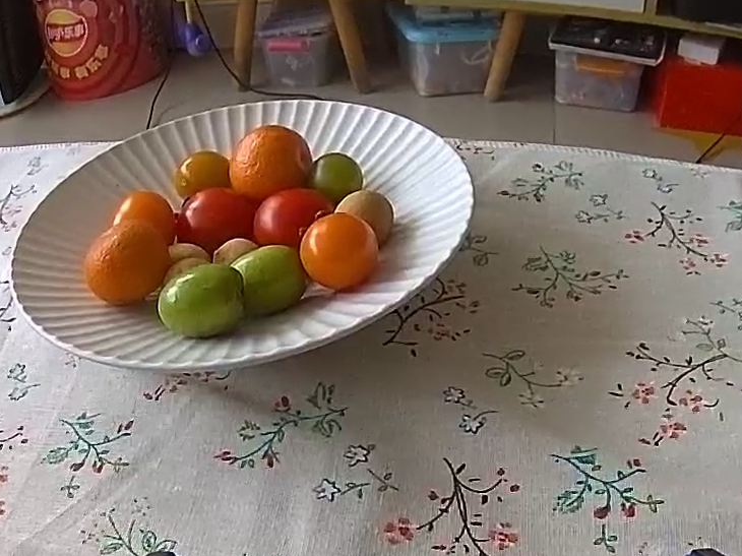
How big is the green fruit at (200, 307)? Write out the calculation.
Actual size ≈ 2.7 cm
Edge pixels: (200, 264), (200, 336)
Apparent size = 336 - 264 = 72 px
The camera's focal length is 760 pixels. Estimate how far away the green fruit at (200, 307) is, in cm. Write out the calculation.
Distance from the camera = focal length * actual size / apparent size = 760 * 2.7 / 72 = 28.5 cm
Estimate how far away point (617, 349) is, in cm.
31.2
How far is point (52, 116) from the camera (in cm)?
121.0
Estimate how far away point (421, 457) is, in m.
0.269
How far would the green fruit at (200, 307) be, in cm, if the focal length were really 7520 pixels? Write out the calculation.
Distance from the camera = focal length * actual size / apparent size = 7520 * 2.7 / 72 = 282.0 cm
